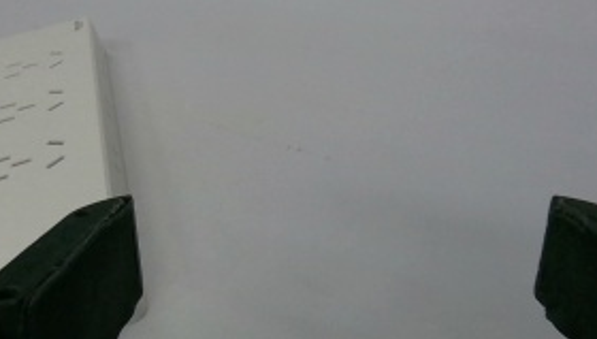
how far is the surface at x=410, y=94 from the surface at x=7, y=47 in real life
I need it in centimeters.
23.4 centimetres
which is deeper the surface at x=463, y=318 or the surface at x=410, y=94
the surface at x=410, y=94
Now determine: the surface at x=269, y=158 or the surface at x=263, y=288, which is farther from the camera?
the surface at x=269, y=158
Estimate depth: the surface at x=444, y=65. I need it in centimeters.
25.6 centimetres
